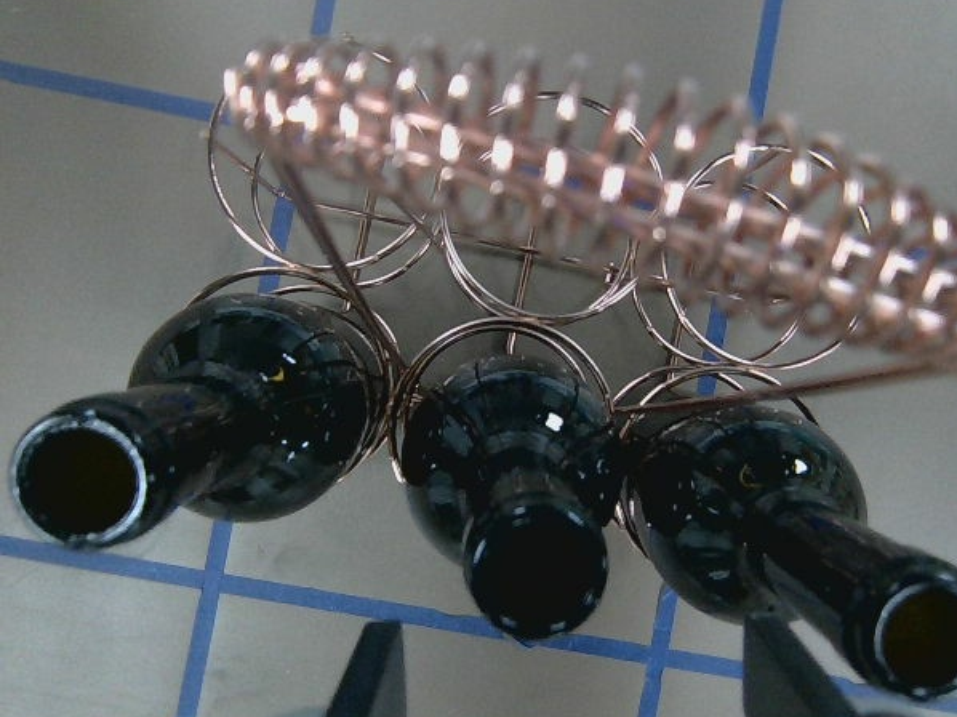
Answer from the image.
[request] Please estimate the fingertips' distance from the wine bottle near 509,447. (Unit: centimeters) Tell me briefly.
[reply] The wine bottle near 509,447 lies roughly 6 cm from the fingertips.
